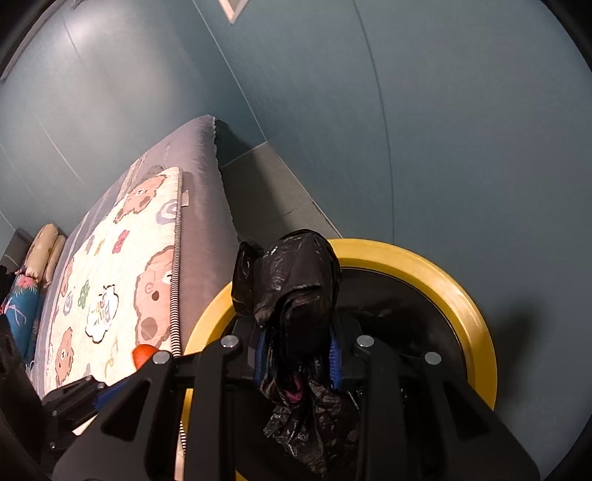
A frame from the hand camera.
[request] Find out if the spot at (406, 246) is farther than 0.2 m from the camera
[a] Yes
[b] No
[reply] a
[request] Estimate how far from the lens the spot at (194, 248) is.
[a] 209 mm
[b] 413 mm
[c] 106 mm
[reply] b
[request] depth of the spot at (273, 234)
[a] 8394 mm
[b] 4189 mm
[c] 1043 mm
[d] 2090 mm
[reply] c
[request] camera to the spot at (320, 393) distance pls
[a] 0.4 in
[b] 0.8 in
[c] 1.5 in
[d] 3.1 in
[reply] d
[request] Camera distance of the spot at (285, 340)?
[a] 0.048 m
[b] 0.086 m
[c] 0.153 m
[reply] b
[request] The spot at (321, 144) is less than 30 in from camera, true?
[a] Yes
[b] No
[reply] a
